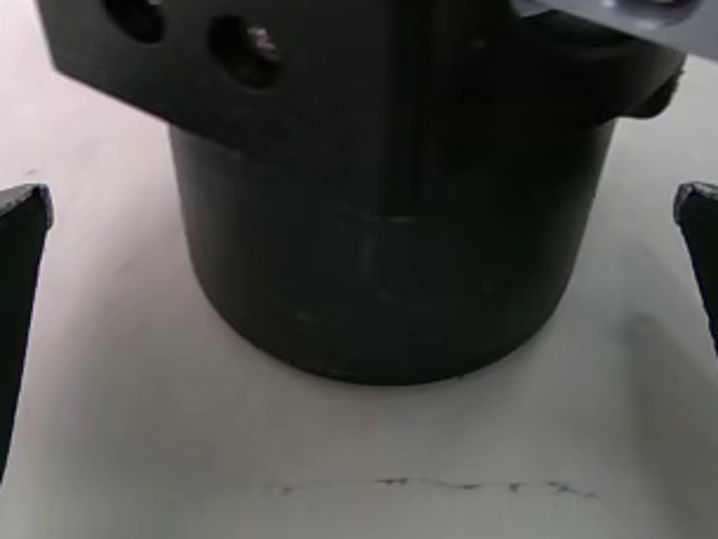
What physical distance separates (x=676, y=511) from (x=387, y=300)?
0.035 m

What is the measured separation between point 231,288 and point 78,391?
0.069ft

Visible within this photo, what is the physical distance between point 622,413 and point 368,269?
3.4cm

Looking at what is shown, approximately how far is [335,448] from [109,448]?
24 millimetres

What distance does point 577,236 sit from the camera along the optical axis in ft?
0.327

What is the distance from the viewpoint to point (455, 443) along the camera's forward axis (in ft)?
0.331

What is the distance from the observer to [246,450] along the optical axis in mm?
99

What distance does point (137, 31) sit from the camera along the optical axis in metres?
0.066

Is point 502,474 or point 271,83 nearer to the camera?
point 271,83

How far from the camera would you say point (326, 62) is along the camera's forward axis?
0.060m

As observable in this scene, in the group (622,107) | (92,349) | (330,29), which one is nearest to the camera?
(330,29)

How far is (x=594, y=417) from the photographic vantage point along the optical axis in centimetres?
10.3

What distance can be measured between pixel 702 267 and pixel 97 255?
6.9 centimetres

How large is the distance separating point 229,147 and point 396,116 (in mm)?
14

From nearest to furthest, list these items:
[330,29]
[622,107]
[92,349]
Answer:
[330,29] < [622,107] < [92,349]

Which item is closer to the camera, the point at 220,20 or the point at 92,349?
the point at 220,20

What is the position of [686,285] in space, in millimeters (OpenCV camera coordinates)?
(38, 2, 112)

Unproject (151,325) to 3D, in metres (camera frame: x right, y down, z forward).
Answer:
(-0.024, 0.006, 0.108)

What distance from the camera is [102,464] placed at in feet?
0.319

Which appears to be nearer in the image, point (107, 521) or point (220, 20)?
point (220, 20)

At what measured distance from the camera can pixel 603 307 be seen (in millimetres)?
111

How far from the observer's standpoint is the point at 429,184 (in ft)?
0.225

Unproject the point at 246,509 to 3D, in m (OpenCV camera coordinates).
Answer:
(-0.011, 0.024, 0.095)
